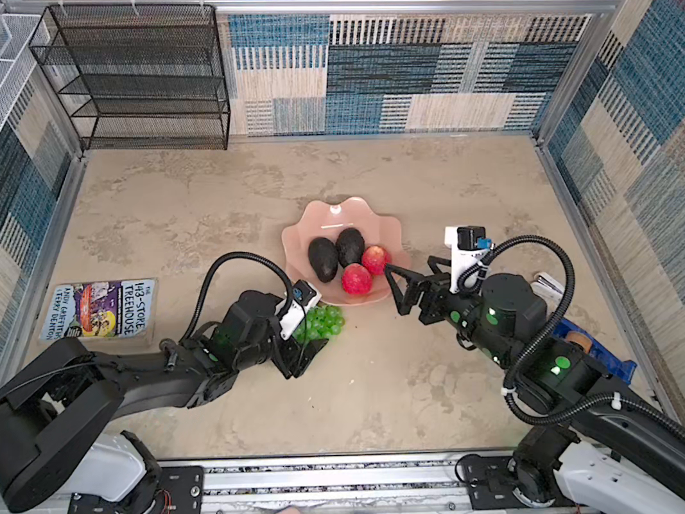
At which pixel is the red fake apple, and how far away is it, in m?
(356, 280), 0.907 m
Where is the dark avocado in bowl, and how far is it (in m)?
(350, 243), 0.970 m
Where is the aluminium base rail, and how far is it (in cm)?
(335, 492), 76.4 cm
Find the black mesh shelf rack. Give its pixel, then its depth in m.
(129, 77), 1.129 m
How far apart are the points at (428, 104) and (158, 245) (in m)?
0.729
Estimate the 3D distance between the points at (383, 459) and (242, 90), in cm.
81.0
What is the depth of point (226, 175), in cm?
117.0
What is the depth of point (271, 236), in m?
1.009
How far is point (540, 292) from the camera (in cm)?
95.0
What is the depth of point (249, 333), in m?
0.689
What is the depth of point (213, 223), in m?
1.075
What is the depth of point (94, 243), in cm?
104.3
